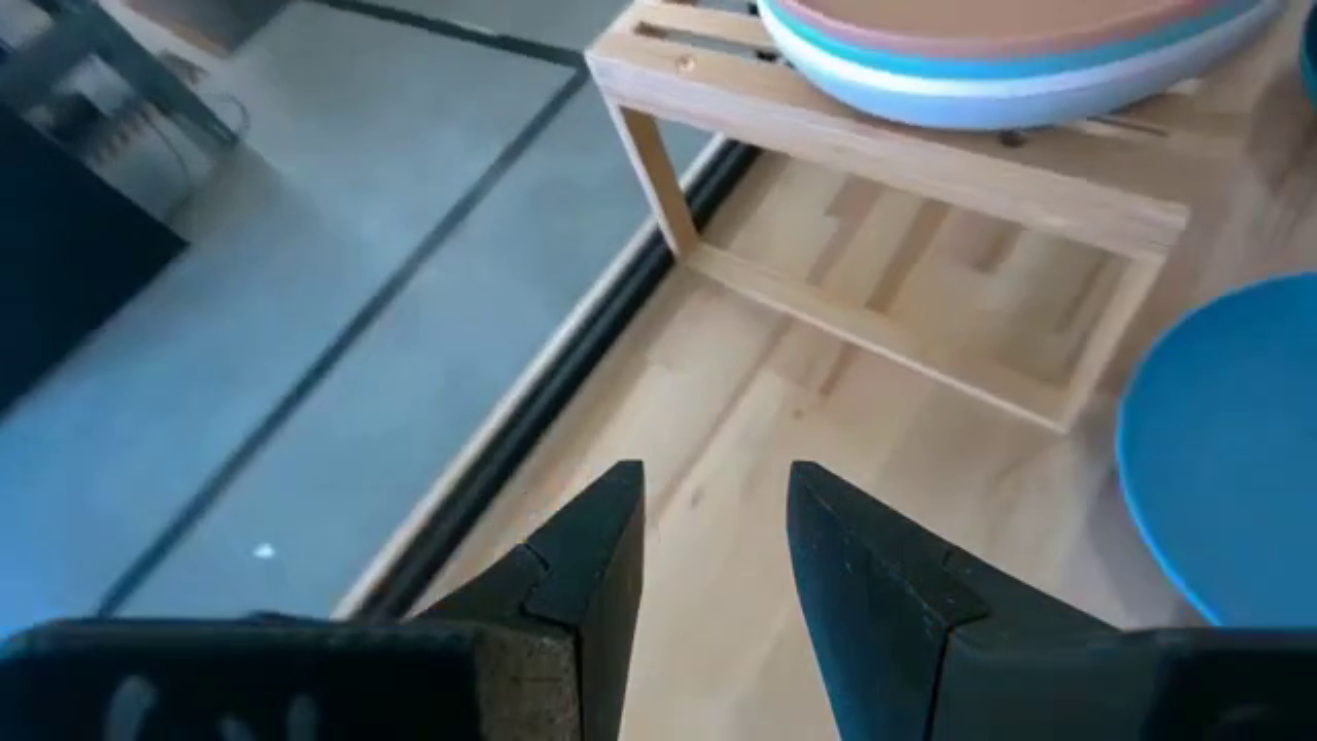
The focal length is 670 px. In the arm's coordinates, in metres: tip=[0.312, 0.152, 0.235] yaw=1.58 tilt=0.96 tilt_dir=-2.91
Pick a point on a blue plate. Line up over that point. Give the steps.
Blue plate: at (1219, 410)
Going straight down, the gripper lands at: (847, 697)
Gap right in the image ≈ 0.187 m
Gap up in the image ≈ 0.111 m
Image right, in the arm's axes = (cos(yaw), sin(yaw)) = (cos(1.58), sin(1.58)) = (-0.009, 1.000)
Image up, in the arm's axes = (-sin(yaw), cos(yaw)) = (-1.000, -0.009)
Move = gap right · image right + gap up · image up = 0.187 · (-0.009, 1.000) + 0.111 · (-1.000, -0.009) = (-0.113, 0.186) m
Target = tip + move = (0.312, 0.152) + (-0.113, 0.186) = (0.199, 0.338) m
Length of the move = √((-0.113)² + 0.186²) = 0.218 m
Already lined up (within 0.02 m)? 0.218 ≥ 0.02, so no
